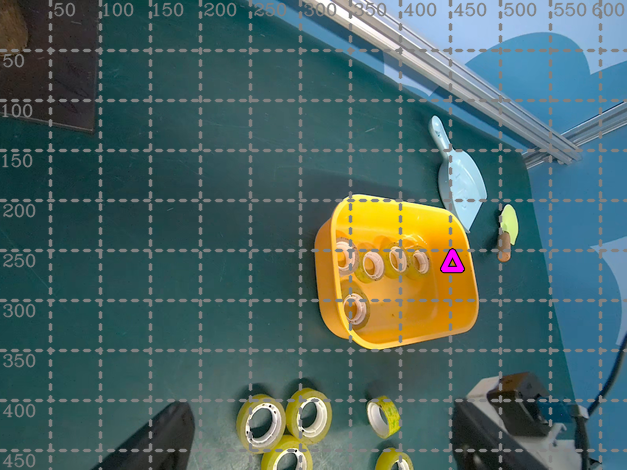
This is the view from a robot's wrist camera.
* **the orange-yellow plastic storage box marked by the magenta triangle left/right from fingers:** Right by 20 cm.
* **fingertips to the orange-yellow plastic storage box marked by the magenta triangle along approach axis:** 29 cm.
